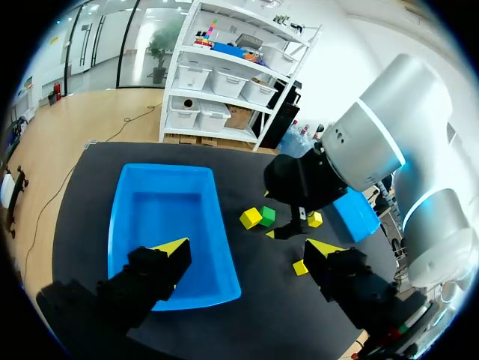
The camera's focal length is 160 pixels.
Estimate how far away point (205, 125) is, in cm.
145.7
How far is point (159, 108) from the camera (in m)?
1.699
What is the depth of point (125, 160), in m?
0.294
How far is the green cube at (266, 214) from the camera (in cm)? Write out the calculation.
Physical span ≈ 4.1 cm
Endpoints: (266, 226), (267, 207)
Span in pixels = √((267 − 266)² + (226 − 207)²) = 19 px
Distance = focal length × physical span ÷ span in pixels = 160 × 4.1 ÷ 19 = 34.5 cm
